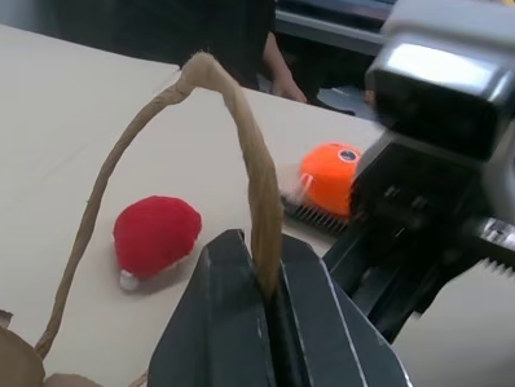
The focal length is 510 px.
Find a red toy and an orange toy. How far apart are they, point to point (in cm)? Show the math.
Red toy: at (157, 231), depth ~ 35.9 cm
Orange toy: at (329, 166), depth ~ 44.8 cm
Difference in the image plane ~ 15.4 cm
Depth difference = 44.8 - 35.9 = 8.9 cm
Straight-line distance = sqrt(difference in the image plane**2 + depth difference**2) = sqrt(15.4**2 + 8.9**2) = 17.8 cm
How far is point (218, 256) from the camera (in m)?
0.077
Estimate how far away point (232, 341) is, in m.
0.062
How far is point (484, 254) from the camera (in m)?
0.172
